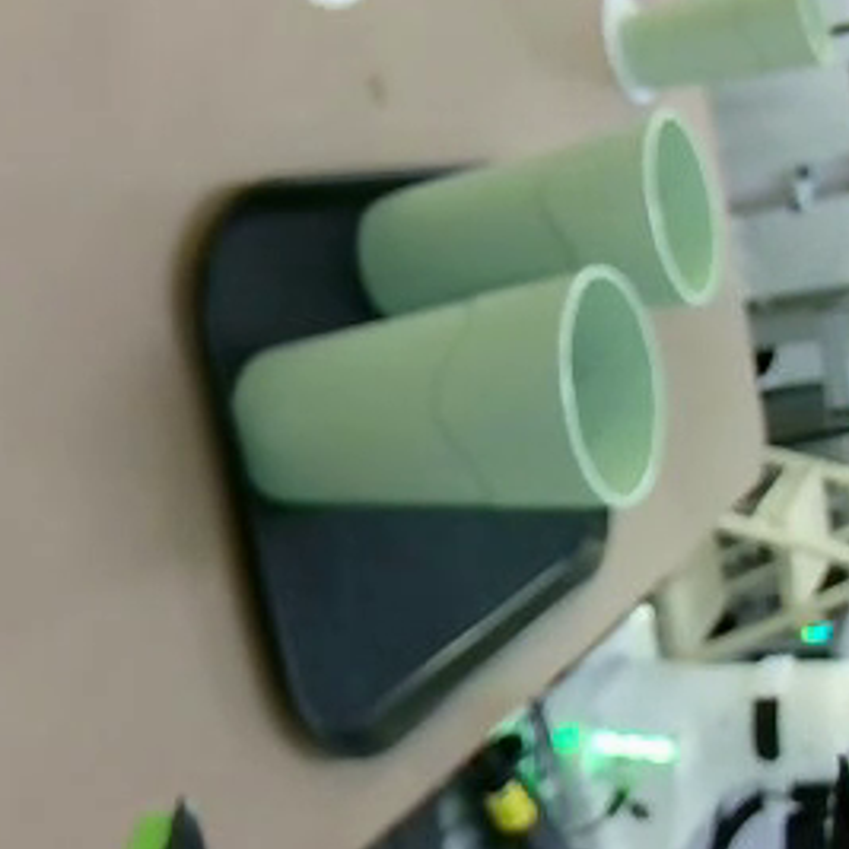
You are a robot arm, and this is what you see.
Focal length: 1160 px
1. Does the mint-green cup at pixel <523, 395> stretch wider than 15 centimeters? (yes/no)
no
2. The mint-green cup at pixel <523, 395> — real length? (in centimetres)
close to 17.2 centimeters
